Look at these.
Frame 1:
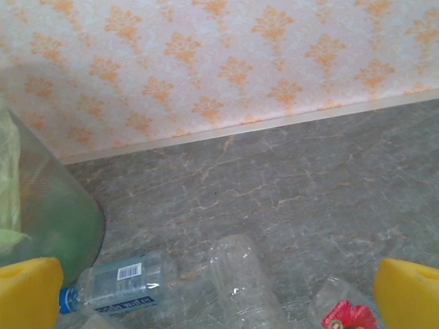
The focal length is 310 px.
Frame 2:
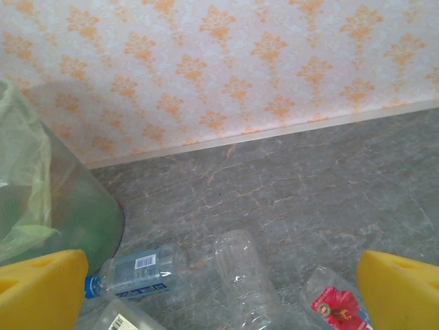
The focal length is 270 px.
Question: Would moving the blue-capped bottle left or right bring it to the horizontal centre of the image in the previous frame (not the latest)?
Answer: right

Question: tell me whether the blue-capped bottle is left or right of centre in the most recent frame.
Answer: left

